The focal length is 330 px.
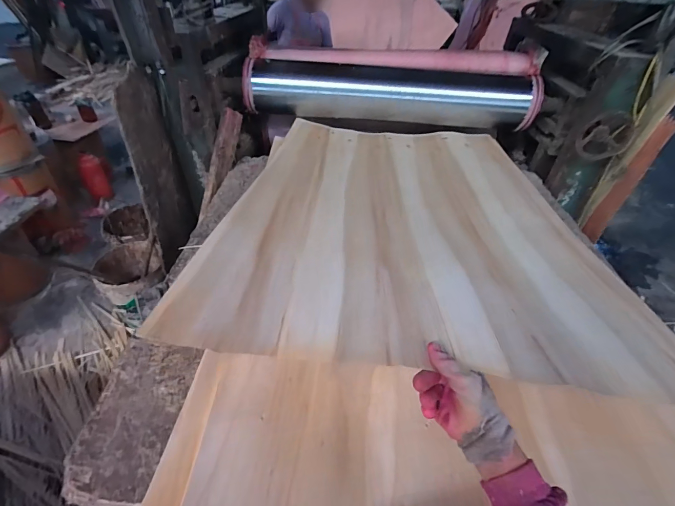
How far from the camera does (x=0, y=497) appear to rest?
1.163 metres

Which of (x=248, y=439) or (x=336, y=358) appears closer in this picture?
(x=336, y=358)

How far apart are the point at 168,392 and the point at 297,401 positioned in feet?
0.918

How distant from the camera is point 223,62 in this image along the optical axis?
1400mm

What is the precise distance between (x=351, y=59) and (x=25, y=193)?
208.1cm

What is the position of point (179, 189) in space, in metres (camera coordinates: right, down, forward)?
(-0.717, -0.290, 1.503)

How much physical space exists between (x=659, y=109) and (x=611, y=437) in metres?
1.134

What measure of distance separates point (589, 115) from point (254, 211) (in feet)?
3.861

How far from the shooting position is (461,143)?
1319 millimetres

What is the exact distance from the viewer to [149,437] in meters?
0.597

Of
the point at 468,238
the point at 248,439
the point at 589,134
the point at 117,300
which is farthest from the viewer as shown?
the point at 117,300

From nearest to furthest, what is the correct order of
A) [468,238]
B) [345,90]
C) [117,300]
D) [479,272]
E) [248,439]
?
[248,439] → [479,272] → [468,238] → [345,90] → [117,300]

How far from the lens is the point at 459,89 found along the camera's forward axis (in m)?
1.359

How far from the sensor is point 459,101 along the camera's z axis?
1.386 metres

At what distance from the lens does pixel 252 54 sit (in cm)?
134.5

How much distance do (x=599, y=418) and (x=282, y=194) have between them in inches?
31.94

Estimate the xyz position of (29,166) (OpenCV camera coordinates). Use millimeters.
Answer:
(-1879, -528, 2022)

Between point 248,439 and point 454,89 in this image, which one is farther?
point 454,89

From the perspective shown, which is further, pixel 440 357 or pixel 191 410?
pixel 191 410

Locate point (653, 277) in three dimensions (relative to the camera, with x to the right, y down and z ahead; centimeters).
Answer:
(200.0, 15.7, 208.9)

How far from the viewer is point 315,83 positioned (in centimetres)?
134.5

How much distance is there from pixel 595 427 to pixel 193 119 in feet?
4.633

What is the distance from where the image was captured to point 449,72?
4.509ft
